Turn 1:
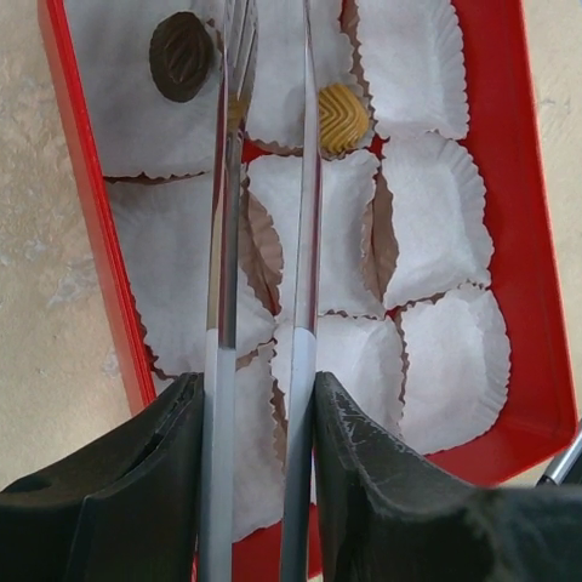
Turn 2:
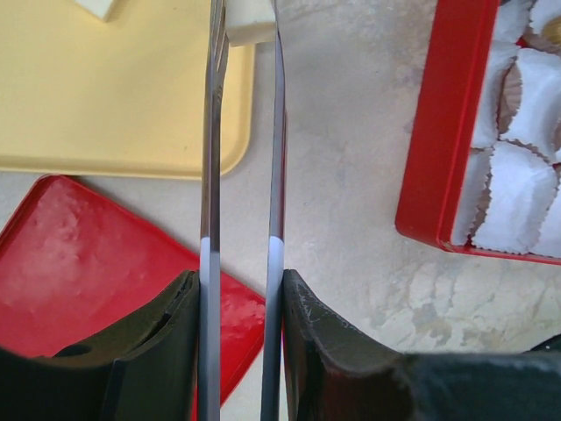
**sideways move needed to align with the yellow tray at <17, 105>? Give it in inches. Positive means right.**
-6.0

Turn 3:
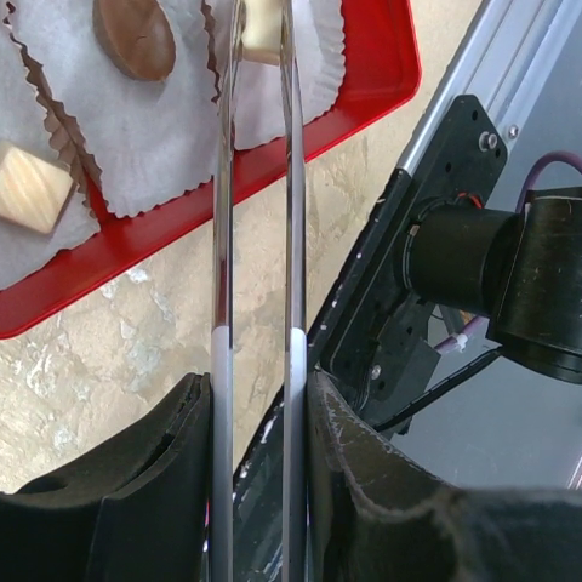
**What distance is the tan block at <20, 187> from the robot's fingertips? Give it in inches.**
4.2

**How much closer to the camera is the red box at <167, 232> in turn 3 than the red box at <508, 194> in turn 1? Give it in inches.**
3.5

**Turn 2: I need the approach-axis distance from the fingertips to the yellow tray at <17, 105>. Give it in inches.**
5.4

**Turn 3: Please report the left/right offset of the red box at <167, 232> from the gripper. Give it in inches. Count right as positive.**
-1.3

